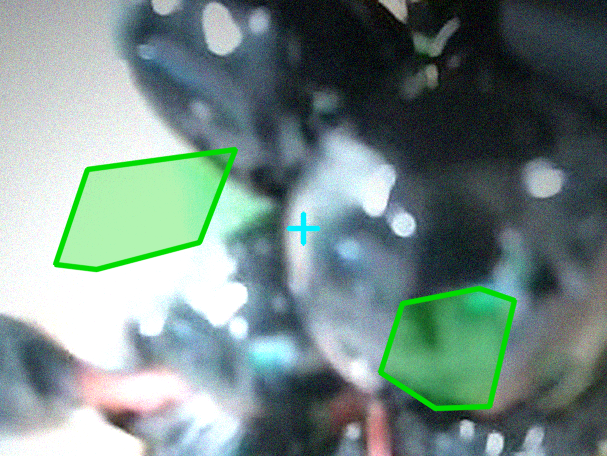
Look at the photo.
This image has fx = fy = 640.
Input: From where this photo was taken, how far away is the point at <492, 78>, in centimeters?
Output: 5.9
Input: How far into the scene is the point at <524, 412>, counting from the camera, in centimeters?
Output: 5.9
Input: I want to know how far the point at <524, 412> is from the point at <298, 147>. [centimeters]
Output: 3.7
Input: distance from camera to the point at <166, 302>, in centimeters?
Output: 7.1
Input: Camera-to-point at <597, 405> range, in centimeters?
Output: 6.8
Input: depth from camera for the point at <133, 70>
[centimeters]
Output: 8.4
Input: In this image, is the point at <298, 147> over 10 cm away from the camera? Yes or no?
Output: No
